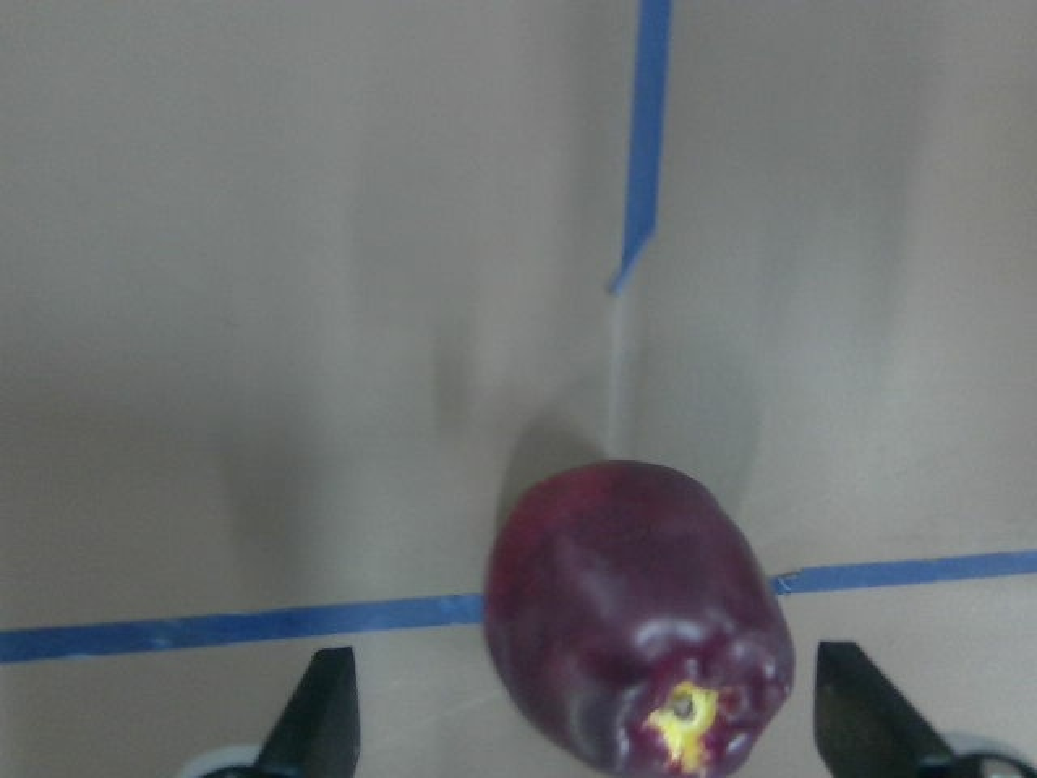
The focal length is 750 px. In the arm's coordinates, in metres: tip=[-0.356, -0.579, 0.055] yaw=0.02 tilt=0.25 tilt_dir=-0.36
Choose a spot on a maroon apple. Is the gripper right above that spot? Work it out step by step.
Maroon apple: pixel (639, 641)
Where the gripper would land: (521, 552)
Offset right in the image ≈ 0.019 m
Offset up in the image ≈ -0.005 m
Image right, in the arm's axes = (cos(yaw), sin(yaw)) = (cos(0.02), sin(0.02)) = (1.000, 0.020)
Image up, in the arm's axes = (-sin(yaw), cos(yaw)) = (-0.020, 1.000)
Move = offset right × image right + offset up × image up = 0.019 × (1.000, 0.020) + (-0.005) × (-0.020, 1.000) = (0.019, -0.005) m
Goal = tip + move = (-0.356, -0.579) + (0.019, -0.005) = (-0.337, -0.584) m
Length of the move = √(0.019² + (-0.005)²) = 0.01965 m
Lined up (within 0.02 m)? 0.01965 < 0.02, so yes
